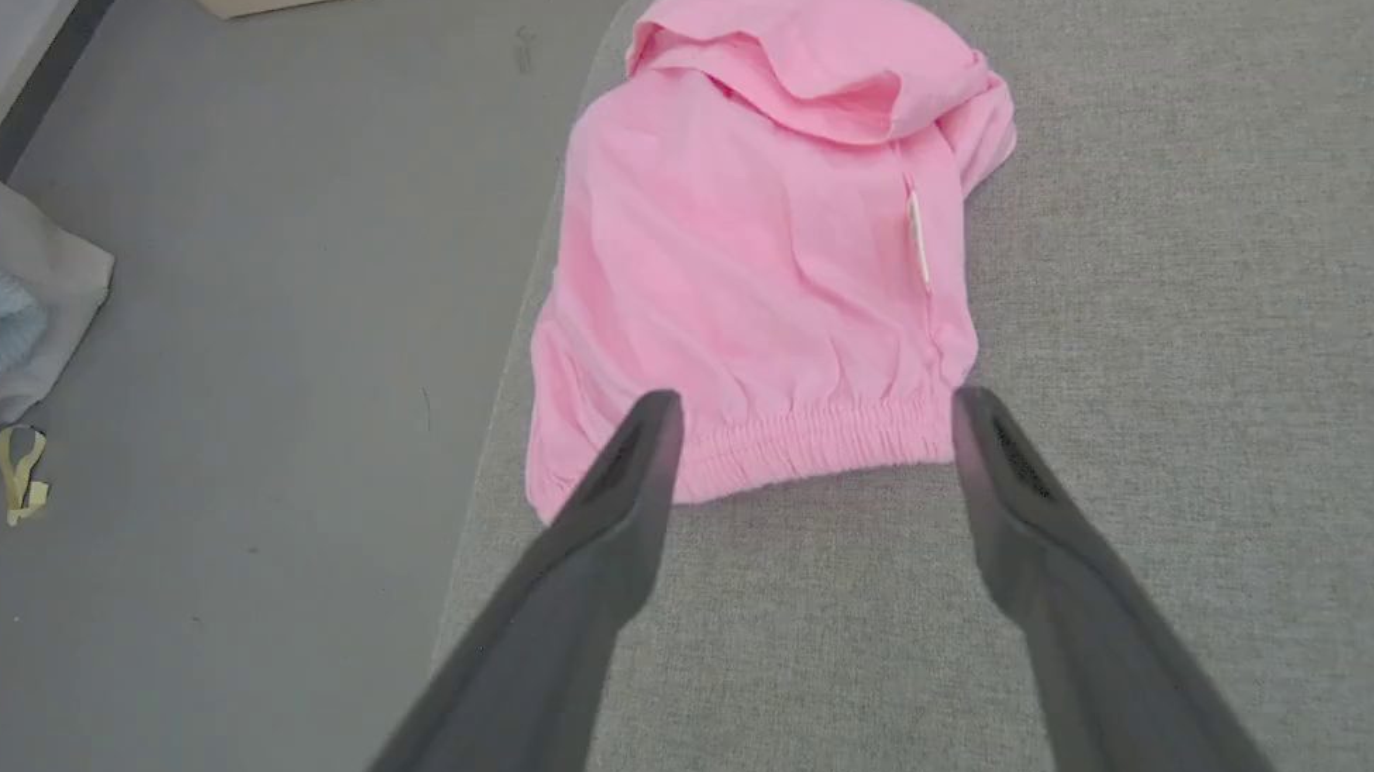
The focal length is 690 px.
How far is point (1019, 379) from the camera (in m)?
0.215
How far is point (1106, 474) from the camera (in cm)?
19.9
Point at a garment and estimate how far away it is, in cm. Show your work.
Location: (749, 259)
Edges: (561, 218), (967, 292)
Size in pixels = sqrt((967 - 561)**2 + (292 - 218)**2) = 413 px
Physical size ~ 13.0 cm
Depth = focal length * physical size / size in pixels = 690 * 13.0 / 413 = 21.7 cm
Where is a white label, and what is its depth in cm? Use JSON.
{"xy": [918, 237], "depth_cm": 19.6}
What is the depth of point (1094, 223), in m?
0.227
